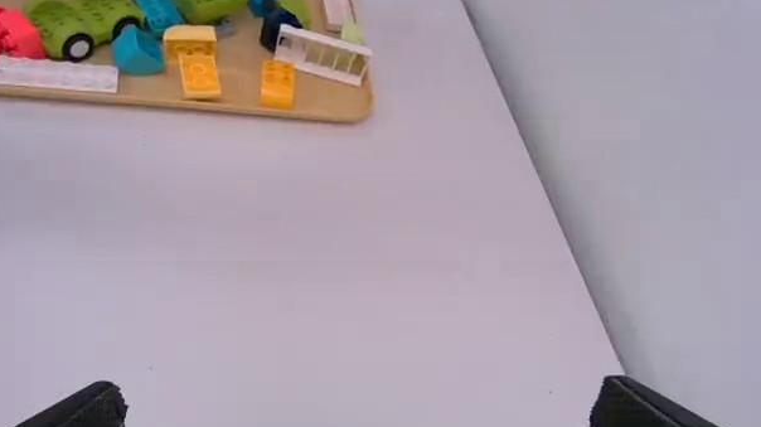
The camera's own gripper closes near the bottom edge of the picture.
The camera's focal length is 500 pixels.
How far away does the yellow block located at (277,87) sit from the point where this was shot?
Options: 18.8 inches | 12.9 inches | 27.5 inches | 40.1 inches
Answer: 18.8 inches
Does the yellow block located at (277,87) lie left or right of the jaws?
Options: left | right
Answer: left
